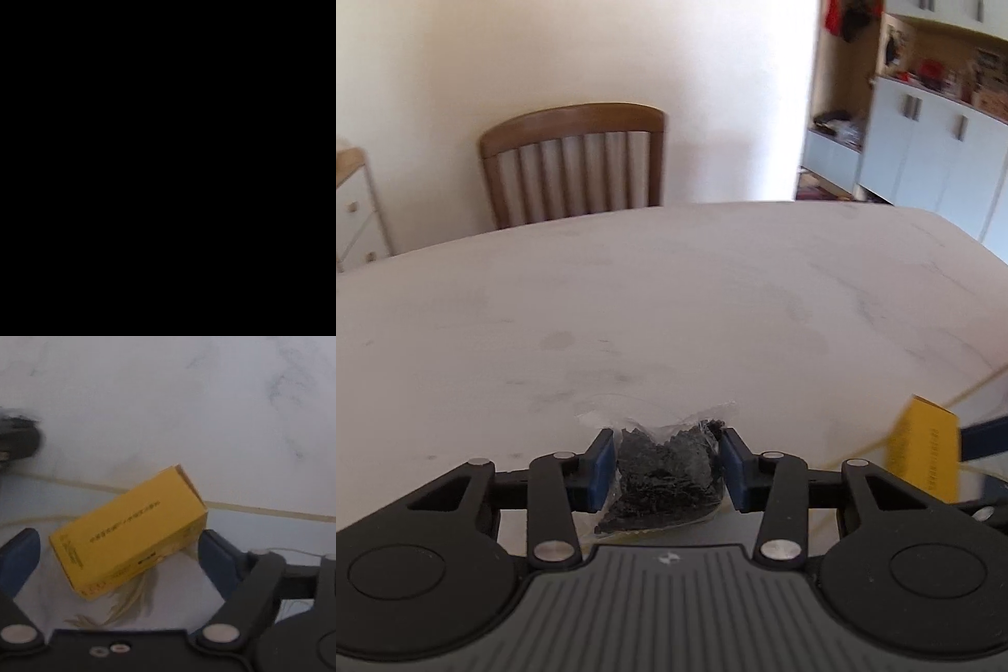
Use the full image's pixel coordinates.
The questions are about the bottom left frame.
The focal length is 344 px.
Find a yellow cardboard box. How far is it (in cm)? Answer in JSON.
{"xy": [131, 535], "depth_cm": 15.2}
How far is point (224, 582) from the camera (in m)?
0.110
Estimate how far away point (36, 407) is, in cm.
24.9
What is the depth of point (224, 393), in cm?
22.9
